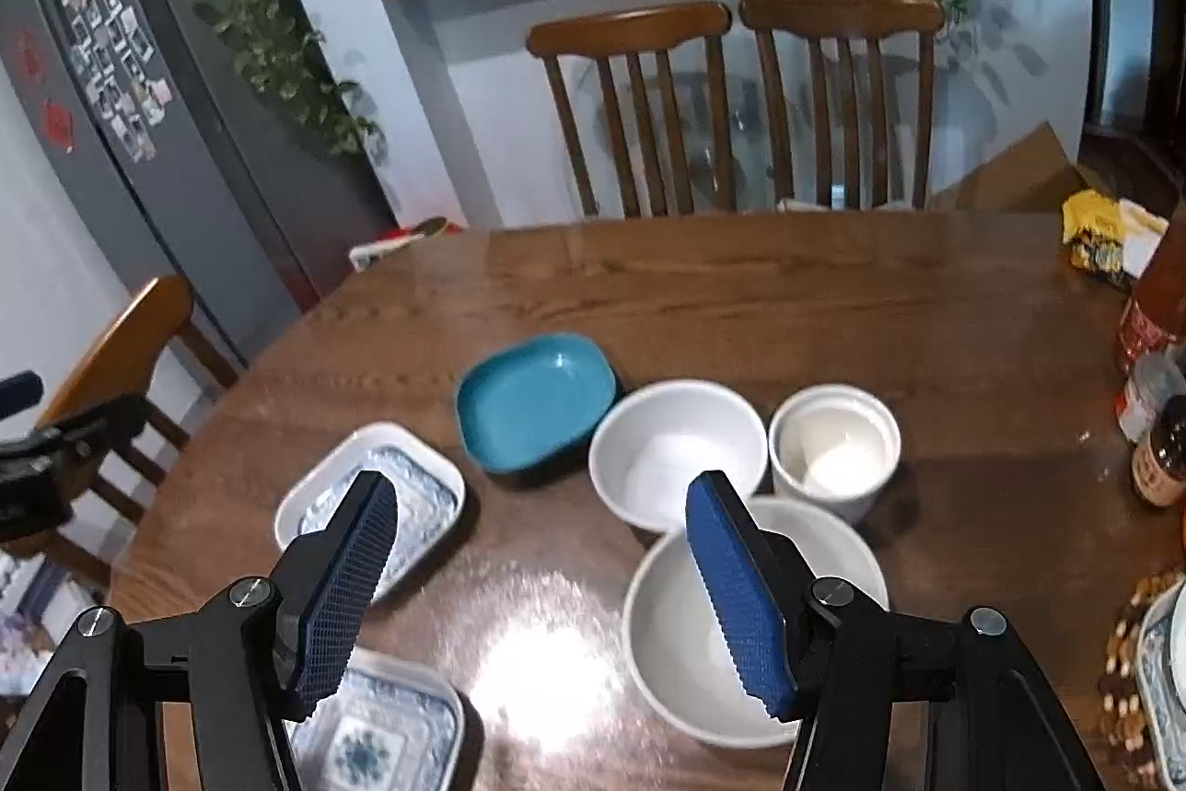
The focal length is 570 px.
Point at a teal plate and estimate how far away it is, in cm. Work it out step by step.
Location: (536, 399)
Endpoints: (463, 440), (607, 360)
Span in pixels = sqrt((607 - 463)**2 + (440 - 360)**2) = 165 px
Real span ~ 13.5 cm
Depth = focal length * real span / span in pixels = 570 * 13.5 / 165 = 46.6 cm
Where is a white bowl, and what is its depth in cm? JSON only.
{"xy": [674, 644], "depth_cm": 28.4}
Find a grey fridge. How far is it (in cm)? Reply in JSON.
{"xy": [182, 174], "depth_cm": 111.7}
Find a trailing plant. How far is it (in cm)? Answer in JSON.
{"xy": [290, 62], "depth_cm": 117.6}
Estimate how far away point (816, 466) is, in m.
0.341
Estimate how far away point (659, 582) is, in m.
0.294
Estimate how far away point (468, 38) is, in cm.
135.0
